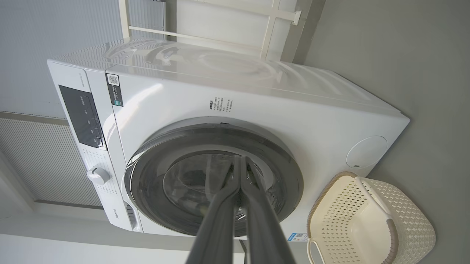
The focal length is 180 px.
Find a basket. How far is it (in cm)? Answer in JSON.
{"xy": [367, 227], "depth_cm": 51.0}
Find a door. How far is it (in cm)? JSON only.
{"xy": [286, 175], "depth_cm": 41.1}
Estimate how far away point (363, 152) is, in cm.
44.5
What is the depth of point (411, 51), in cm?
42.4
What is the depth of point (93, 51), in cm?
39.1
